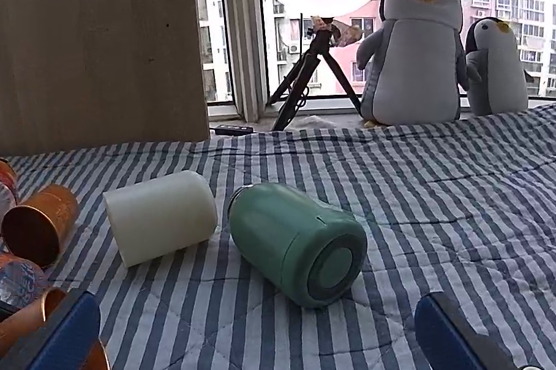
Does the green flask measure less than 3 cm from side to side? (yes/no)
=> no
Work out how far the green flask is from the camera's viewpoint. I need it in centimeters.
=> 25.0
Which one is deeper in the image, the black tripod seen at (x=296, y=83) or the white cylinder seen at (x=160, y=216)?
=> black tripod
